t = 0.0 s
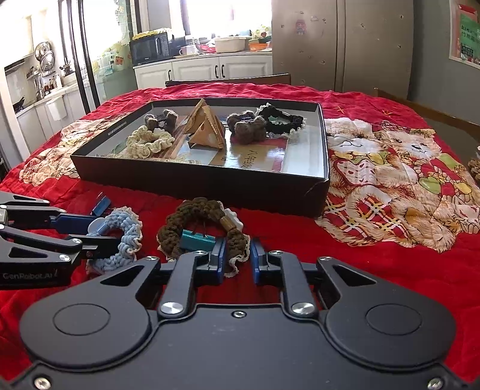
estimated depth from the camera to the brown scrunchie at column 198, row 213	184 mm.
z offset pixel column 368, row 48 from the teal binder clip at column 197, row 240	812 mm.
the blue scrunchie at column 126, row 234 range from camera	161 mm.
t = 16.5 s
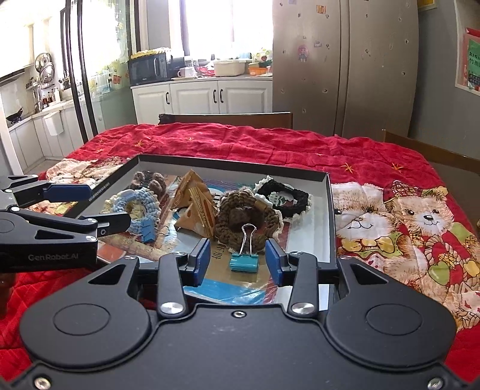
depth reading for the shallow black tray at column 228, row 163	331 mm.
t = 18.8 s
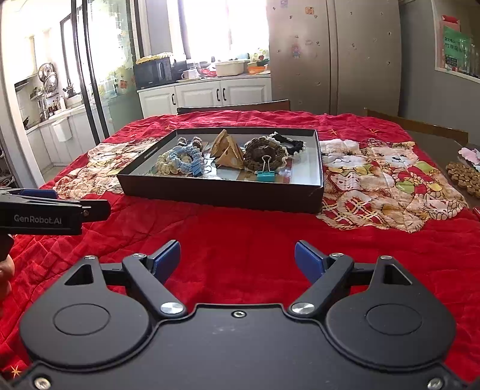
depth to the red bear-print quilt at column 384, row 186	305 mm.
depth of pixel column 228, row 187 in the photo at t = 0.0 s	193 mm.
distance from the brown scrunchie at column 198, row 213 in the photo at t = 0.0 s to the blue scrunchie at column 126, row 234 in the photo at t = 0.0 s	63 mm.
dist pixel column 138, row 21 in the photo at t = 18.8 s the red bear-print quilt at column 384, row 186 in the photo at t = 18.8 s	2715 mm.
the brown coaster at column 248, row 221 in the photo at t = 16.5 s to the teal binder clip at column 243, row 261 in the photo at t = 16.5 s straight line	51 mm.
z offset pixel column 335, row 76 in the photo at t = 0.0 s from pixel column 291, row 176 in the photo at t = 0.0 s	974 mm.
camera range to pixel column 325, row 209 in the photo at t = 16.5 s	258 mm.
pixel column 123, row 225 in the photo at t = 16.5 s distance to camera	174 mm.
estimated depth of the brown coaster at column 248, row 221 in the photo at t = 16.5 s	241 mm.
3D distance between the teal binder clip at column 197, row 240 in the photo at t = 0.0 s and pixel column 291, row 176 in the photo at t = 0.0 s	85 mm.
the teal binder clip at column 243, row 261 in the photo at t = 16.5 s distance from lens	204 mm.
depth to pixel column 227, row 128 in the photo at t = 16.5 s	532 mm.
